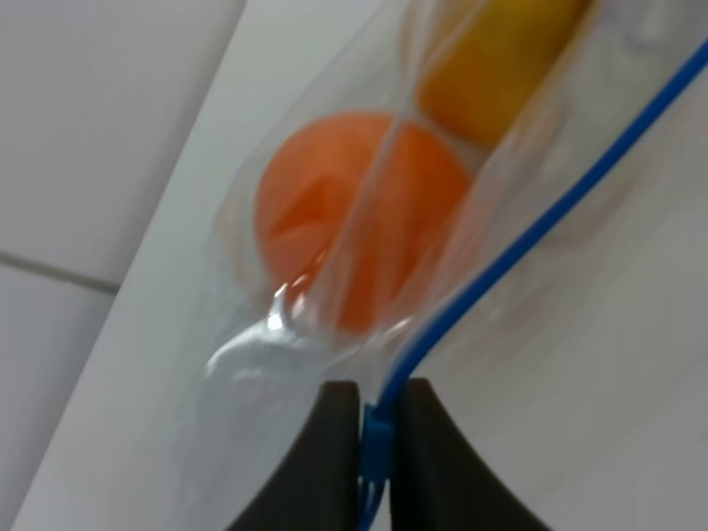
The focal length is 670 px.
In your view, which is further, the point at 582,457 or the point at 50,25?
the point at 50,25

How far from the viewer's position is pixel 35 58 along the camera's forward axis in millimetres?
305

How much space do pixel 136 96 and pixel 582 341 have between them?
0.19m

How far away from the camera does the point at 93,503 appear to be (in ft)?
0.83

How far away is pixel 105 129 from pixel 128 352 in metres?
0.09

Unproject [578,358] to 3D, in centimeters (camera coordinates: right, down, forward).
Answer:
(5.4, 2.2, 16.6)

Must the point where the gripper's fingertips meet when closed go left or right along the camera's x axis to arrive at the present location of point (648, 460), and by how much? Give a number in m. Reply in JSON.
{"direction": "right", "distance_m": 0.062}

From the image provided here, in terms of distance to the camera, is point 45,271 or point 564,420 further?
point 45,271

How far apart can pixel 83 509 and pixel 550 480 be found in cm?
18.1

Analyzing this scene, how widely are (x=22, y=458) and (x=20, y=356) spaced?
0.04 meters

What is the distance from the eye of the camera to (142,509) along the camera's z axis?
0.797 ft

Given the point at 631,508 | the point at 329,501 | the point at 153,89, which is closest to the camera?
the point at 329,501

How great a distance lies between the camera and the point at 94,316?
27.0 cm

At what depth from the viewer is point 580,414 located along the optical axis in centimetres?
16.3

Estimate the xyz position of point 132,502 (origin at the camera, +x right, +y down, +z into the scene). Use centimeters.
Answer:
(-8.2, 8.4, 24.5)

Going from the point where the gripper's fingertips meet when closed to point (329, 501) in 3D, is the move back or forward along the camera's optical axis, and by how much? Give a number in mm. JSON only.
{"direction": "back", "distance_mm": 41}

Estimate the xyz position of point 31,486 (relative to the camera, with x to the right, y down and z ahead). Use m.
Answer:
(-0.132, 0.087, 0.272)

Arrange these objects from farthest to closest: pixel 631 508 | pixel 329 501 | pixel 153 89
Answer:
pixel 153 89, pixel 631 508, pixel 329 501

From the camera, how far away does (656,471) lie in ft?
0.50

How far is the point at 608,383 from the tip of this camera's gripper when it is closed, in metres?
0.07

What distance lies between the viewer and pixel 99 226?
0.27 metres

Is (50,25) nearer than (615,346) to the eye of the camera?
No

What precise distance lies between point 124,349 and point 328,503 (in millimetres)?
198

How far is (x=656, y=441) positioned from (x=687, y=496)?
0.042 ft

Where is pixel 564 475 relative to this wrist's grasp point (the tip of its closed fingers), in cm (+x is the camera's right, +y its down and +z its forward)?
(4.6, 1.9, 3.9)

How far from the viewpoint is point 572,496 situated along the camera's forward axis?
0.16m

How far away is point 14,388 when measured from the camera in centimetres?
28.0
